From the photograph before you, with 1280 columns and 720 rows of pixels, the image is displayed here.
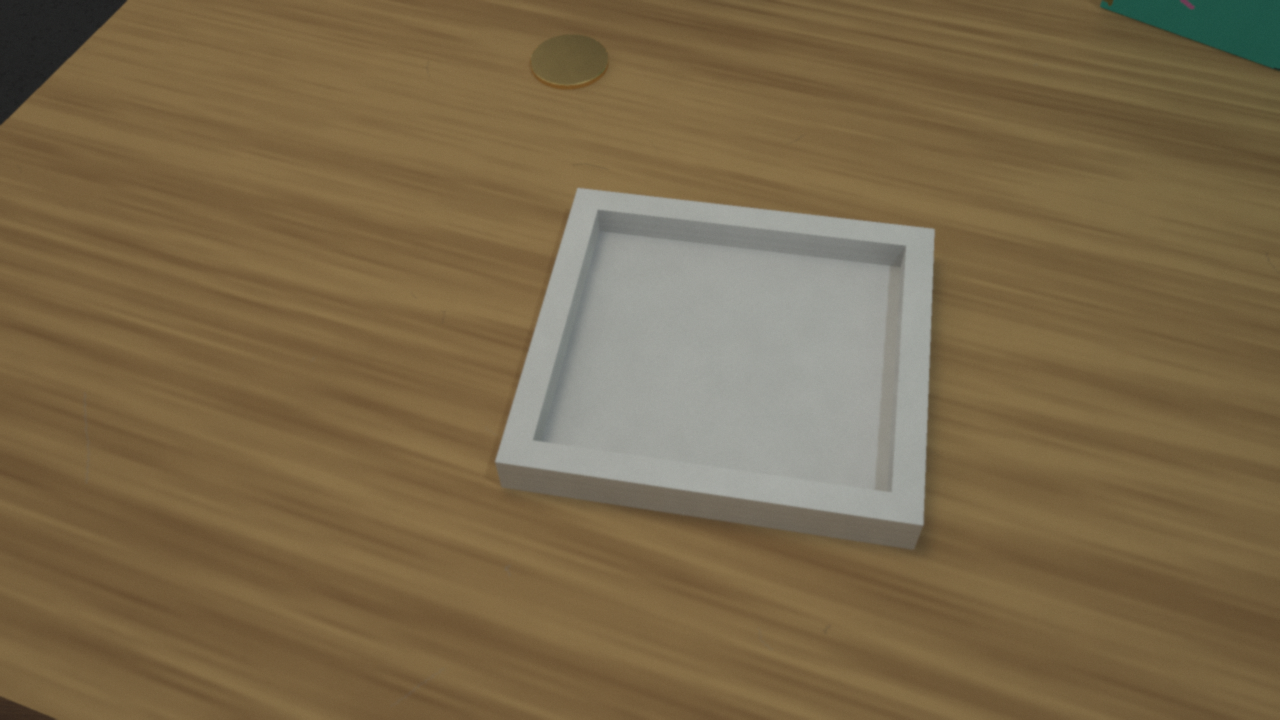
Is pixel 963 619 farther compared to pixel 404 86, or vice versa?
pixel 404 86

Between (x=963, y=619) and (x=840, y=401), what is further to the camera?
(x=840, y=401)

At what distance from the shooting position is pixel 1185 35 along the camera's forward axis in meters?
0.336

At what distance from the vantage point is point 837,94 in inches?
12.83

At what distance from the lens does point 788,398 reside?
25.9 centimetres

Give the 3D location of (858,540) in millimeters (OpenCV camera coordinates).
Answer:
(47, 39, 240)

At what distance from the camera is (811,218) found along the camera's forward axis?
28.2 cm

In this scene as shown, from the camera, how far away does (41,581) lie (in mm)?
240

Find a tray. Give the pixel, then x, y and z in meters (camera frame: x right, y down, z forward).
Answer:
[731, 368], at (0.022, 0.002, 0.265)

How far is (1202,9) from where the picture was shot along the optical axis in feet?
1.074

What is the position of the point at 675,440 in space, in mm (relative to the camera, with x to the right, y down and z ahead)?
(8, 18, 253)

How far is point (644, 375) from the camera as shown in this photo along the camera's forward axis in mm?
264

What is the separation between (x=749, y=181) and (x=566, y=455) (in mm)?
105

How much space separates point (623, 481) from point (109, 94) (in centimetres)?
21.1

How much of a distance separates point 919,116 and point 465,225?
0.133 m

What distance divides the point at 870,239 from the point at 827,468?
0.208 feet

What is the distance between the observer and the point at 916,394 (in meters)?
0.250

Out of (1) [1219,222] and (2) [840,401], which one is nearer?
(2) [840,401]
